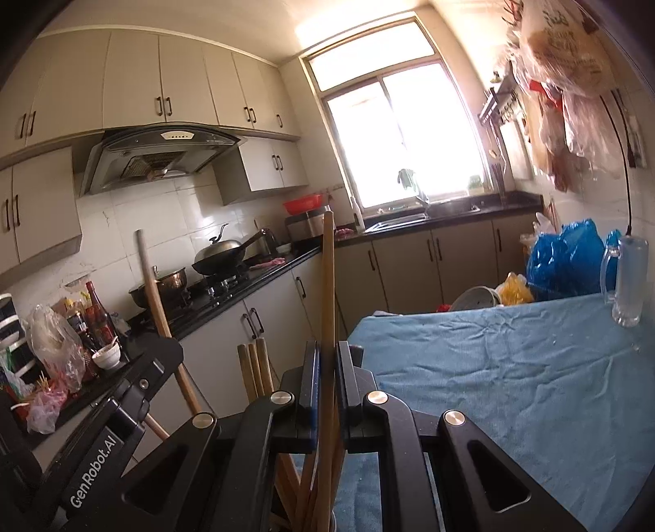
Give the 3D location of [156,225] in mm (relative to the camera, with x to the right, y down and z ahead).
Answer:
(-966, -334, 1202)

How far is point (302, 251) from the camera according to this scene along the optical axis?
1673mm

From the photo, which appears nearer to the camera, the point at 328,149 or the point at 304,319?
the point at 304,319

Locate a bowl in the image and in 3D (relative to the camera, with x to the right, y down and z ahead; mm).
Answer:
(475, 299), at (526, 56, 754)

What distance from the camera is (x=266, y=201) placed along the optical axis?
202.7cm

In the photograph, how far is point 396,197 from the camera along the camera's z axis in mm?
1915

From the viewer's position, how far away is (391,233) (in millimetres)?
1411

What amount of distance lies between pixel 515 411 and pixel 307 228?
5.012ft

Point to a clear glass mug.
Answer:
(629, 282)

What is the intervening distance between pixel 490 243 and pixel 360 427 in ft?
4.688

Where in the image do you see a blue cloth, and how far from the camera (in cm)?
[512, 368], 28.4 cm

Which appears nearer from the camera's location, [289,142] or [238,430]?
[238,430]

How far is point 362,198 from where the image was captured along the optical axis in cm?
206.1

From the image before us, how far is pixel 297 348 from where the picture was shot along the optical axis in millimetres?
1350

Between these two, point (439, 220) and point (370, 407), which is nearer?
point (370, 407)

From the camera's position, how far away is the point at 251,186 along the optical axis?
150.6 cm

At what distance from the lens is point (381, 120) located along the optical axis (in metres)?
1.705

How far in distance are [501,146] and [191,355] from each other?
2.055 meters

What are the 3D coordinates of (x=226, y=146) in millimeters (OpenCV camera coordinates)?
(-543, -766, 1187)

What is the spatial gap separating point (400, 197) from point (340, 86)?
1.136 m
